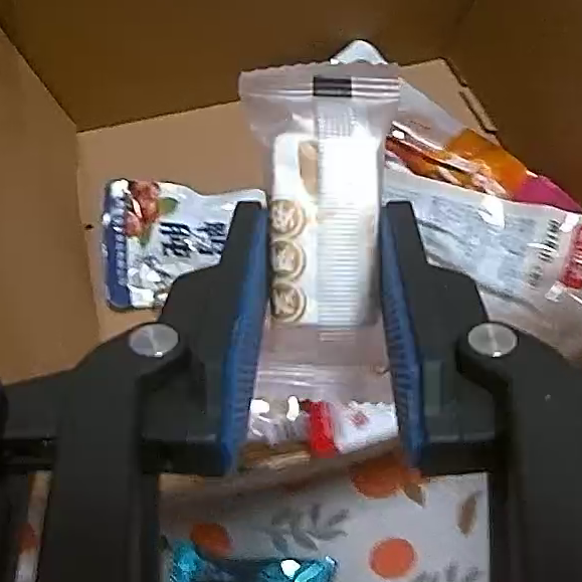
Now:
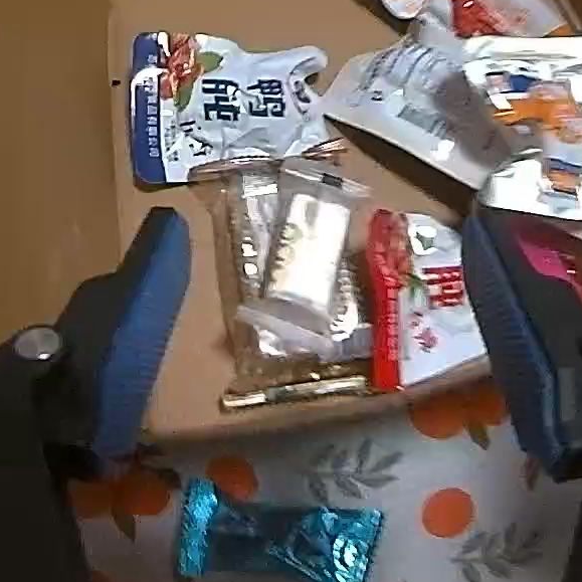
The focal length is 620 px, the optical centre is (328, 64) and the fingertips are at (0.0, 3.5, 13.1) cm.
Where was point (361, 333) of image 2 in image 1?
[301, 419]
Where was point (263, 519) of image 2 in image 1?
[235, 568]
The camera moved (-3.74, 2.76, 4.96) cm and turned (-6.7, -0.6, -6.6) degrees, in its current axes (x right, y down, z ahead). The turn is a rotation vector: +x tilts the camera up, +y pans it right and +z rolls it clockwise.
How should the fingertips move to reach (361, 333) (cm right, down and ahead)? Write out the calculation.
In image 1: (301, 419)
Lens distortion: too large to triangulate
Depth ≈ 20.5 cm
Right of the camera ≈ 1.2 cm
Down from the camera ≈ 9.5 cm
Offset = (right, down, depth) − fingertips = (1.2, 9.5, 20.5) − (0.0, 3.5, 13.1) = (1.2, 6.0, 7.4) cm
Would the fingertips close on that exact spot? no
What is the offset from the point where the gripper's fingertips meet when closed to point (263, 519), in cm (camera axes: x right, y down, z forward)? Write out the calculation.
In image 1: (235, 568)
Lens distortion: too large to triangulate
Depth ≈ 16.6 cm
Right of the camera ≈ -2.2 cm
Down from the camera ≈ 15.3 cm
Offset = (right, down, depth) − fingertips = (-2.2, 15.3, 16.6) − (0.0, 3.5, 13.1) = (-2.2, 11.8, 3.5) cm
Would the fingertips close on that exact spot? no
